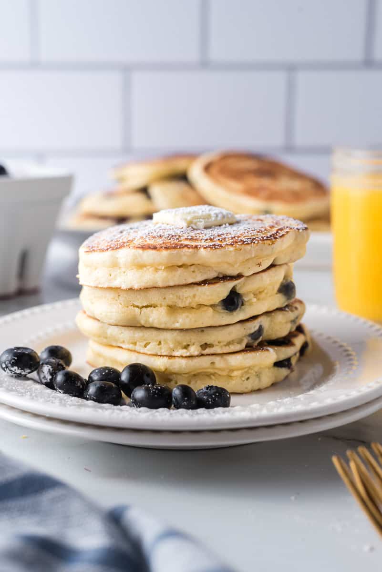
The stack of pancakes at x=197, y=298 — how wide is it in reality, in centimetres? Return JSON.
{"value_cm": 9.7}

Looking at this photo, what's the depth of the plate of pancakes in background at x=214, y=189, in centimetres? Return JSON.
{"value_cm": 85.6}

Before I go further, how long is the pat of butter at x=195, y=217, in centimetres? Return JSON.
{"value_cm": 3.8}

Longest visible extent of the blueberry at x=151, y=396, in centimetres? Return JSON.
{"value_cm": 1.6}

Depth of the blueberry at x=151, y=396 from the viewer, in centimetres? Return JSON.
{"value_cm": 42.0}

